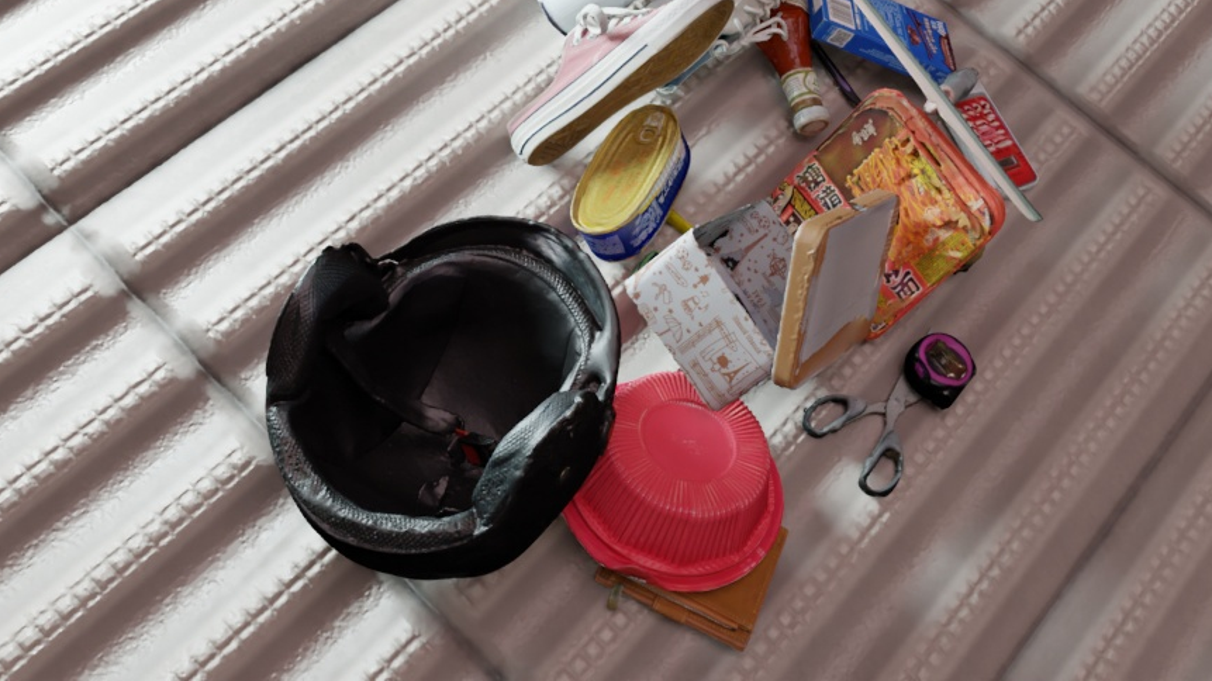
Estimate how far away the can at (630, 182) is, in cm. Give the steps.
Endpoints: (673, 112), (590, 252)
Physical size: about 14.6 cm
Size in pixels = sqrt((673 - 590)^2 + (252 - 112)^2) = 163 px
Focal length: about 1290 px
Depth = focal length * physical size / size in pixels = 1290 * 14.6 / 163 = 115.5 cm
